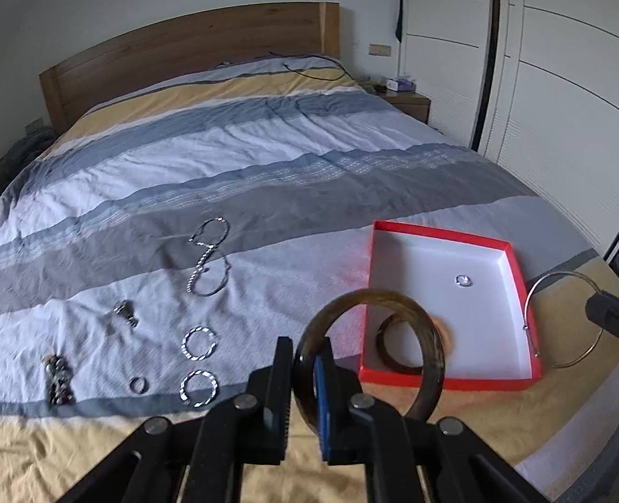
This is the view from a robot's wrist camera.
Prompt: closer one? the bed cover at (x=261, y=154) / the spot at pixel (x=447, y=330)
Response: spot at pixel (x=447, y=330)

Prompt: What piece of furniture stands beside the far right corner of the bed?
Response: A wooden nightstand.

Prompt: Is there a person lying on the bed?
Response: No, there is no person on the bed.

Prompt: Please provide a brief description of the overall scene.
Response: The photograph shows a bedroom in which a bed with striped covering has several pieces of jewellery laid out upon it. A black gripper in the foreground holds a brown ring-shaped bangle, near a shallow red-rimmed box containing further items. A second dark gripper or tool at the right edge is next to a thin metallic hoop.

